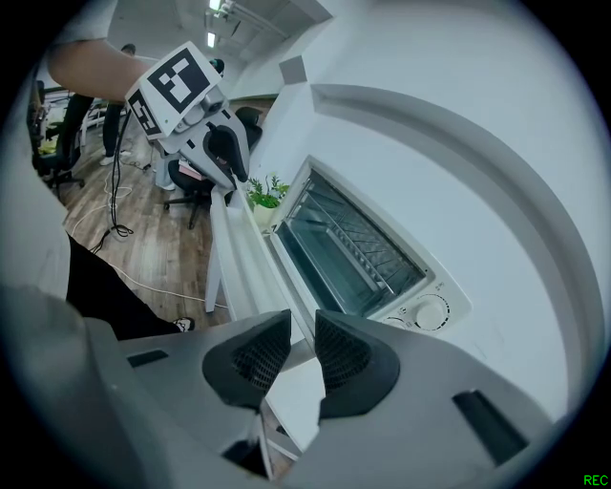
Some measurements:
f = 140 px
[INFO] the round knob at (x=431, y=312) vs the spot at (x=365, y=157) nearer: round knob at (x=431, y=312)
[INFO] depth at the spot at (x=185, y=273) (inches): 33.8
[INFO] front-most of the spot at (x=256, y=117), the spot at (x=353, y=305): spot at (x=353, y=305)
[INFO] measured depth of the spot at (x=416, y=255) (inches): 6.6
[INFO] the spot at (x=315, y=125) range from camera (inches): 34.9
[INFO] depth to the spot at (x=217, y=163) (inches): 6.6
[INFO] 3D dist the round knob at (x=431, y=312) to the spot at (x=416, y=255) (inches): 3.1
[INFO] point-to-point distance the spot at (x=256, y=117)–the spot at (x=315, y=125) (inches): 23.2
